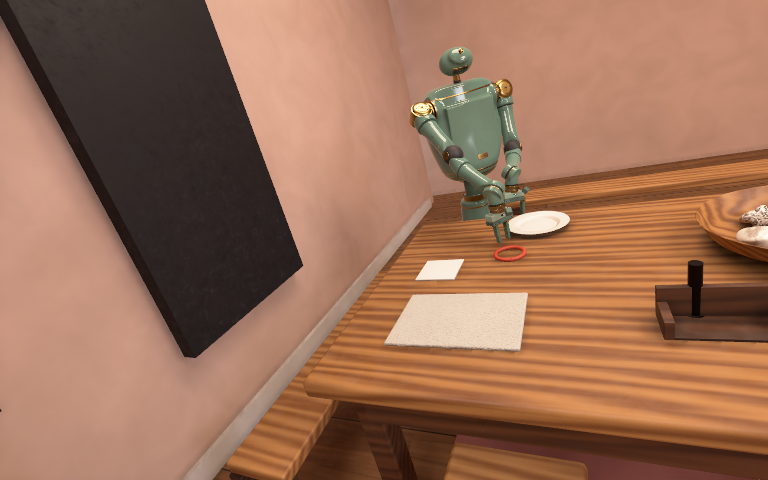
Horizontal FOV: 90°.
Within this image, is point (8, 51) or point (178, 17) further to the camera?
point (178, 17)

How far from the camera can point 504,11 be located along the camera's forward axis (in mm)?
4233

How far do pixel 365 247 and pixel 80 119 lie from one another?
7.511ft

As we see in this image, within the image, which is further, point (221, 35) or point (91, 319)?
point (221, 35)

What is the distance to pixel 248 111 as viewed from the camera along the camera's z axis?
7.629 ft

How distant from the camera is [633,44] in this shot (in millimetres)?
3931

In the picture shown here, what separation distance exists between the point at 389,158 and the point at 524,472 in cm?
338.7

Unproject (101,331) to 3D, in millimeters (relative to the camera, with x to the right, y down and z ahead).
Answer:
(-1118, 362, 1528)

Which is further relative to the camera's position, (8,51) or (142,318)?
(142,318)

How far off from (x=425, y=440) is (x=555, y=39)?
4.239 m

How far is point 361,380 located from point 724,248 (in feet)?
3.859

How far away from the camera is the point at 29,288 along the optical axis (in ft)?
4.400

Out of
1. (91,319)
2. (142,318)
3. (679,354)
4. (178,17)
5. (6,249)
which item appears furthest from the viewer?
(178,17)

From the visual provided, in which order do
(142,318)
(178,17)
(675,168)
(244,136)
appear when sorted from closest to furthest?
1. (142,318)
2. (178,17)
3. (244,136)
4. (675,168)

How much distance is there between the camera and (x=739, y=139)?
392.6 cm

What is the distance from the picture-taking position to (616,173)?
4.353 metres

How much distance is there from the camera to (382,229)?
3779 millimetres

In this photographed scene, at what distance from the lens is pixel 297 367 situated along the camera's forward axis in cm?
248.3

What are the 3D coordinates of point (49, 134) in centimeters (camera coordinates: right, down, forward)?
(-123.7, -39.0, 142.9)

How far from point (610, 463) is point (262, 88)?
2.616 m

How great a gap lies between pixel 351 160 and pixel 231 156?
1418mm

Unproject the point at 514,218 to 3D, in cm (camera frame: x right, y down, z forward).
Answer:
(60.7, -10.0, 179.6)

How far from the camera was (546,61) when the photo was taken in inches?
168.47
